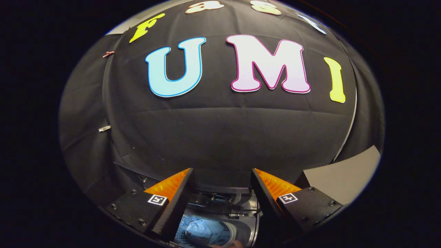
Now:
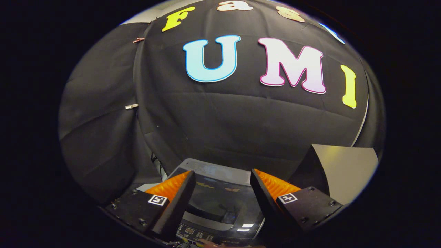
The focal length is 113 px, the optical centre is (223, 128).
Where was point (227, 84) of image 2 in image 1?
[194, 96]
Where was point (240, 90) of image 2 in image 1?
[209, 101]
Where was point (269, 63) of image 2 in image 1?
[240, 65]
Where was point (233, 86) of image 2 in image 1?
[201, 98]
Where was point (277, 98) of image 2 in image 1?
[254, 106]
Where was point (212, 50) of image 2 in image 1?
[174, 58]
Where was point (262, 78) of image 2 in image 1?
[234, 83]
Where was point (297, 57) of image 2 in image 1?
[273, 53]
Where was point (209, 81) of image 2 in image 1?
[173, 95]
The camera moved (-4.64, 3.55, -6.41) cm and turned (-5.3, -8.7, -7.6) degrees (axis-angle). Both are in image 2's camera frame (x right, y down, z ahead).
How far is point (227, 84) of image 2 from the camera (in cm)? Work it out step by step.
Match in image 1: (194, 96)
Lens distortion: too large to triangulate
Depth ≈ 45.8 cm
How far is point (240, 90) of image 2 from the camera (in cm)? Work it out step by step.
Match in image 1: (209, 101)
Lens distortion: too large to triangulate
Depth ≈ 45.6 cm
